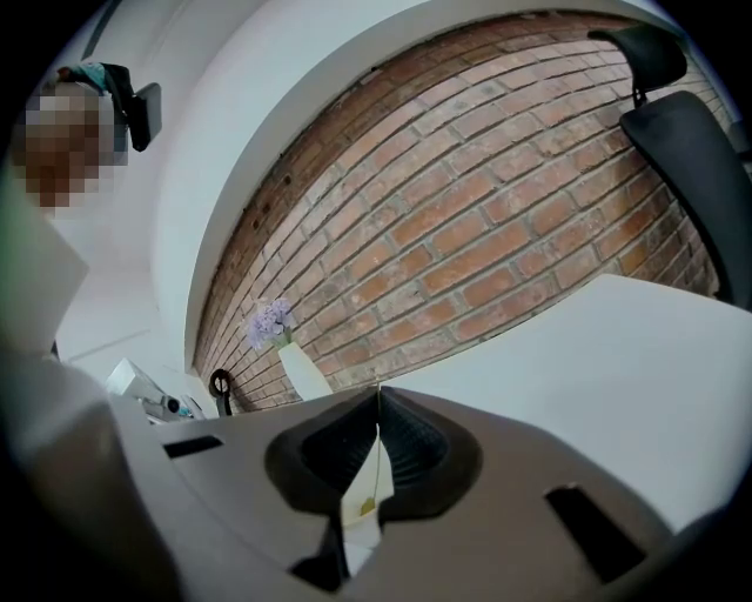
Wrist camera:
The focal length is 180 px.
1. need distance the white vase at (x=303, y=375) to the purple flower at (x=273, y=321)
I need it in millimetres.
148
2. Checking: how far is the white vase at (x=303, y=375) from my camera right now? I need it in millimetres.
388
